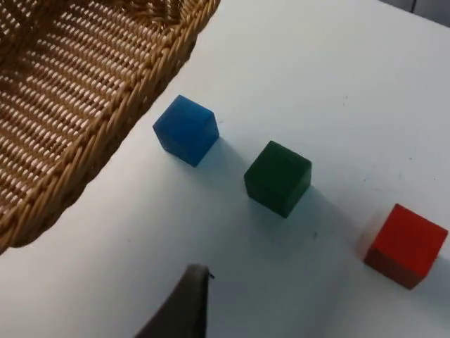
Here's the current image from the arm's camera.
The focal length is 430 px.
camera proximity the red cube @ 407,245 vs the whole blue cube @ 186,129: The red cube.
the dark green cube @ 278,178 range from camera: 15.9 in.
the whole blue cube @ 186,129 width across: 2.6 in.
